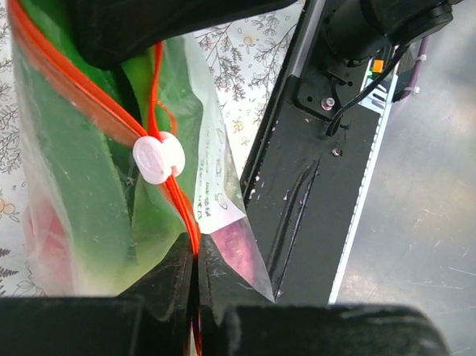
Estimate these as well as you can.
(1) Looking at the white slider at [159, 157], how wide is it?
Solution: 1.6cm
